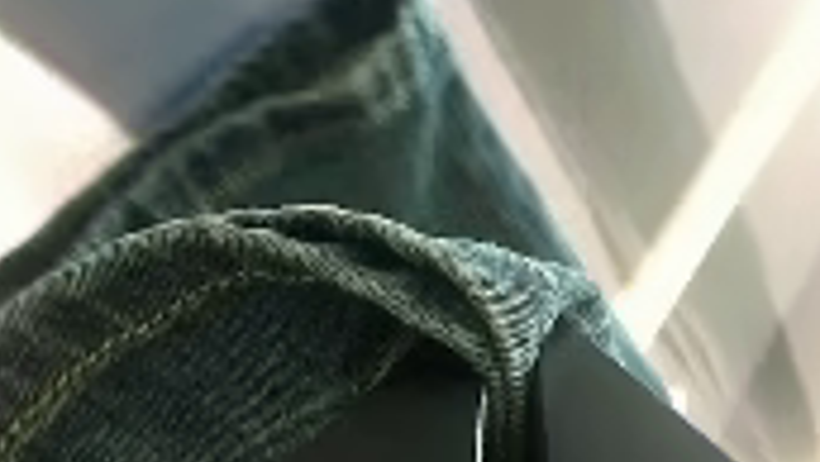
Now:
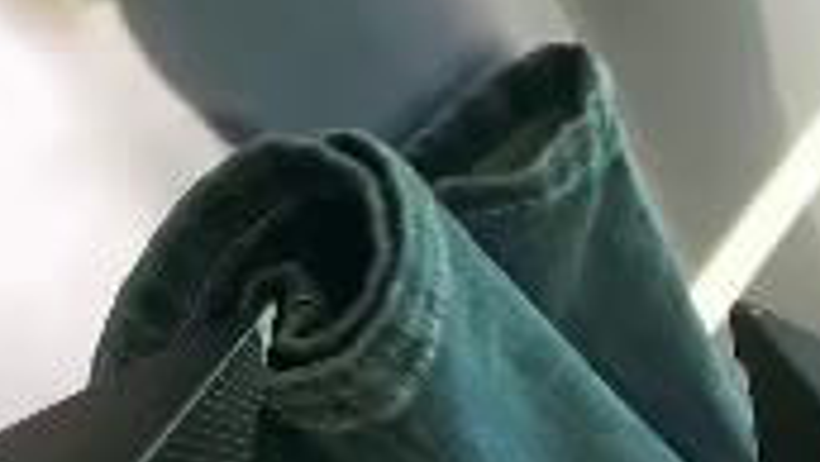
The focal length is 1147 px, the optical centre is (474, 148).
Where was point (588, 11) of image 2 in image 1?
out of view
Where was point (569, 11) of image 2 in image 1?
out of view
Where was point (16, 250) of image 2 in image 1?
out of view
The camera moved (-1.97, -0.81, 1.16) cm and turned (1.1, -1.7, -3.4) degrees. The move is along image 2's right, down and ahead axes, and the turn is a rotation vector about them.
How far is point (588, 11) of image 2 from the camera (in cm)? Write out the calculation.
Same point in image 1: out of view, so can't triangulate
Depth by eye ≈ 32.2 cm
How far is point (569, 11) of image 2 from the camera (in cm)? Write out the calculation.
Same point in image 1: out of view, so can't triangulate
Depth by eye ≈ 31.7 cm
